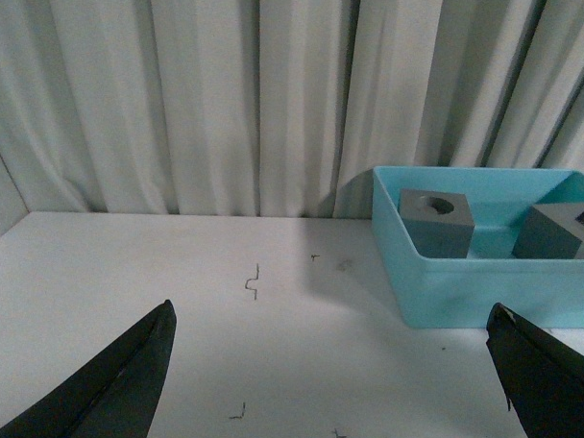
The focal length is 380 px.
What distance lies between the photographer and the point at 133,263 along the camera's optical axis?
519mm

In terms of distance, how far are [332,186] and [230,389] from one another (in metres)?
0.34

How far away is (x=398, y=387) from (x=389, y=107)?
35.2 cm

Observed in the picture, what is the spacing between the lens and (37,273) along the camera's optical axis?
496 millimetres

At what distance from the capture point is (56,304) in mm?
450

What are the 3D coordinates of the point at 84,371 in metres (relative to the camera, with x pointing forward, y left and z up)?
(0.073, 0.040, -0.029)

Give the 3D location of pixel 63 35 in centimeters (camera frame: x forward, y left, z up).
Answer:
(46.8, 28.0, 22.6)

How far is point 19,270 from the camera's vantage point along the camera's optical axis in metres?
0.50

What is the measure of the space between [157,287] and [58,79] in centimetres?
31.2

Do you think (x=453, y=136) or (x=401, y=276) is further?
(x=453, y=136)

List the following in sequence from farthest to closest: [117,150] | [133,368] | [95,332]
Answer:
[117,150]
[95,332]
[133,368]

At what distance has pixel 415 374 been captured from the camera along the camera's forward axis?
0.38 metres

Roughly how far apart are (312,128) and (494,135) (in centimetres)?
27.6

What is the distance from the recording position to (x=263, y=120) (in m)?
0.53

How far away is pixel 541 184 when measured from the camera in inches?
22.85

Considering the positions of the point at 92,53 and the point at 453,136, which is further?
the point at 453,136

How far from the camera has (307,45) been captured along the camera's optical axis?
0.48 m
